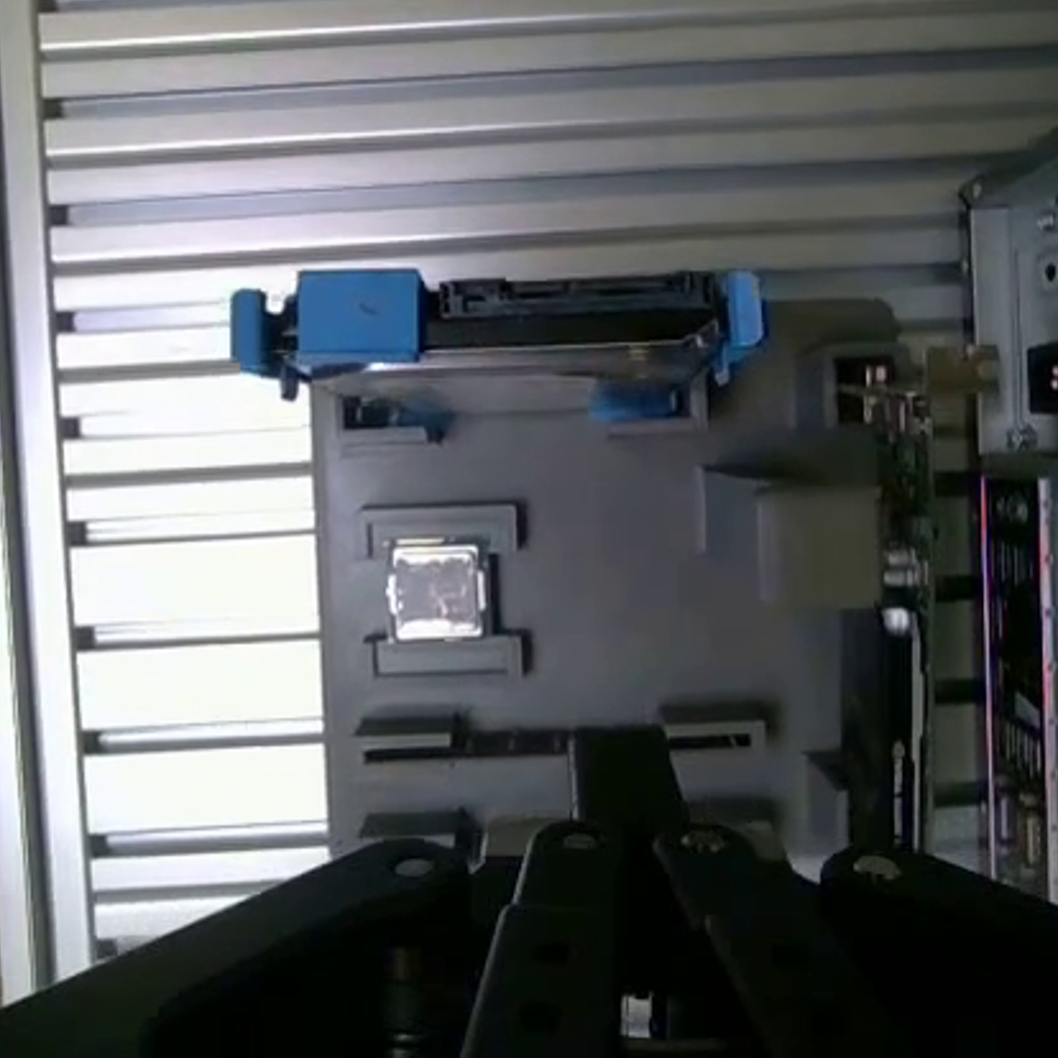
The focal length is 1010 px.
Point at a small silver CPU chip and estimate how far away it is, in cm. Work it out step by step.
Location: (435, 578)
Endpoints: (387, 592), (484, 592)
Size in the image = 484 - 387 = 97 px
True size ≈ 3.4 cm
Distance = focal length × true size / size in the image = 1010 × 3.4 / 97 = 35.4 cm
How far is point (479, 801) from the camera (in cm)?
37.0
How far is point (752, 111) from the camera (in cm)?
37.6
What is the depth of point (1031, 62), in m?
0.38
